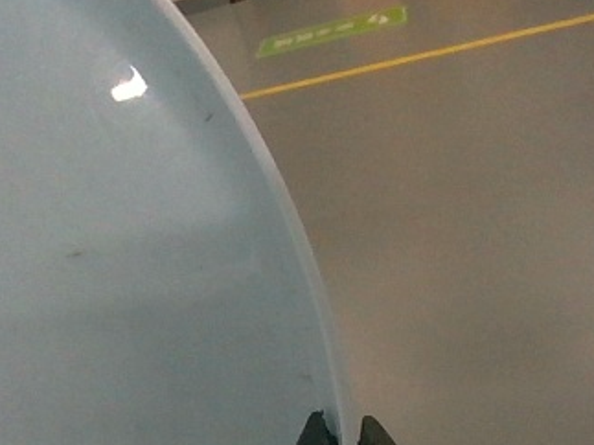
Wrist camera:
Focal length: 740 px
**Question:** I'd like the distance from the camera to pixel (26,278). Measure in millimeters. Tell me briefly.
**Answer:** Pixel (26,278) sits 118 millimeters from the camera.

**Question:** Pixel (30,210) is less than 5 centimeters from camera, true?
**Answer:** no

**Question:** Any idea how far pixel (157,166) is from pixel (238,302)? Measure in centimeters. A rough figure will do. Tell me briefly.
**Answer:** The straight-line distance between pixel (157,166) and pixel (238,302) is 2 centimeters.

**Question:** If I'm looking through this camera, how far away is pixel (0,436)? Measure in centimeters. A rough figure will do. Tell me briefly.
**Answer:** Seen from the camera, pixel (0,436) lies at a depth of 13 centimeters.

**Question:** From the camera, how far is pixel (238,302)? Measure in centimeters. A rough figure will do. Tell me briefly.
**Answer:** Pixel (238,302) appears at a camera distance of 10 centimeters.

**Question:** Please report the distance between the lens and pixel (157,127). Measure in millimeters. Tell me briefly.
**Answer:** In camera coordinates, pixel (157,127) has a depth of 103 millimeters.

